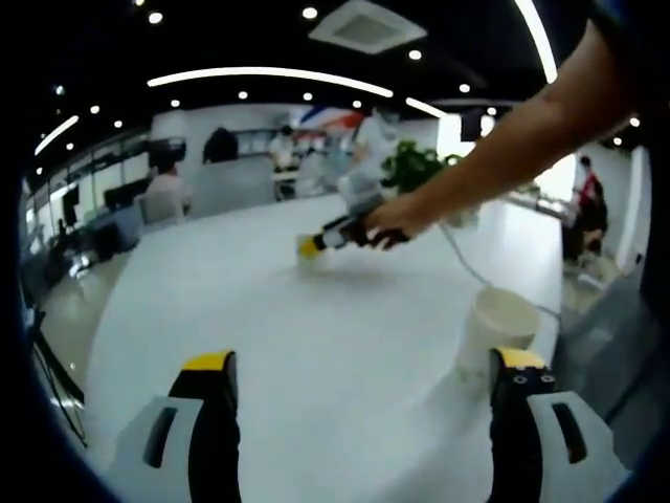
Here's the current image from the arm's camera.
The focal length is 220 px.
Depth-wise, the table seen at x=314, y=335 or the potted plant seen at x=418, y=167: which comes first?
table
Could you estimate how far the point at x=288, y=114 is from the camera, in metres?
4.30
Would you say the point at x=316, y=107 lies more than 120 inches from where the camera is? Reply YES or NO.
YES.
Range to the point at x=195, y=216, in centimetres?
84
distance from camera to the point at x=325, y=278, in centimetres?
42
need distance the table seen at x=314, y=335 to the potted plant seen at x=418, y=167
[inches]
25
